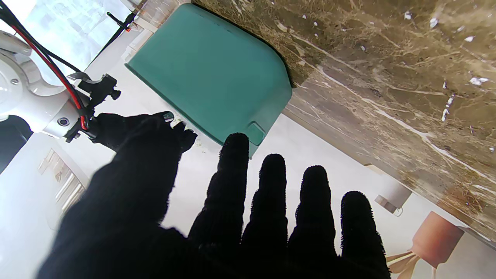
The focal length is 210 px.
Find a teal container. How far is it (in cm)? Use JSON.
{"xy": [212, 70], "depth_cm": 28.6}
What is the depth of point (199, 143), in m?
0.721
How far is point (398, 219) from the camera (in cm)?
49.1
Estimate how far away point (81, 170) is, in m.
0.779
